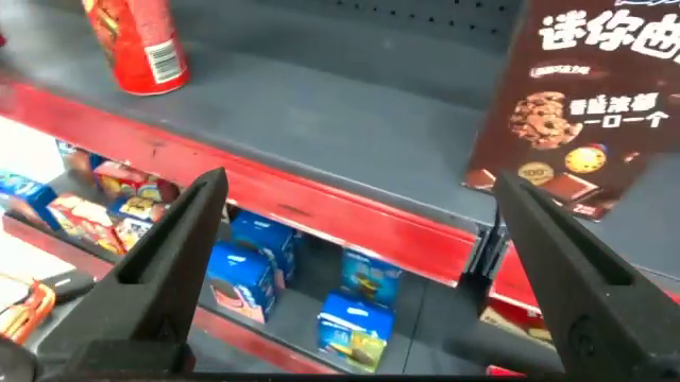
How wide is the cracker box @ (x=355, y=322), for grasping purposes?
=> Around 9.7 centimetres.
distance camera the red shelf lip @ (x=293, y=362)
=> Around 57.2 centimetres.
Kindly provide the distance between the brown box @ (x=584, y=111) and the red shelf lip @ (x=293, y=362).
=> Around 54.8 centimetres.
